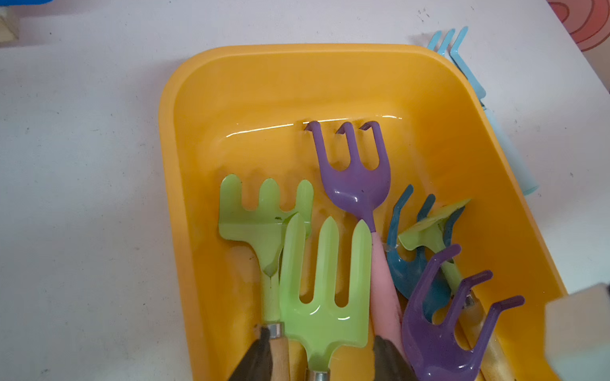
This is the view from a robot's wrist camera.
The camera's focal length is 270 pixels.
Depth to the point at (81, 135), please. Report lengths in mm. ~211 mm.
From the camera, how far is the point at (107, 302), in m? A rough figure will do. ~0.18 m.
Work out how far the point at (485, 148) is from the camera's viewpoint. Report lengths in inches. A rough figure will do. ~9 in.
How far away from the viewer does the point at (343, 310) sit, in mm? ~192 mm.
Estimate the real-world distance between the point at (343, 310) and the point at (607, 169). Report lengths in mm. ~446 mm.
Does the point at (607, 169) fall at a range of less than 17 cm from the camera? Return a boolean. False
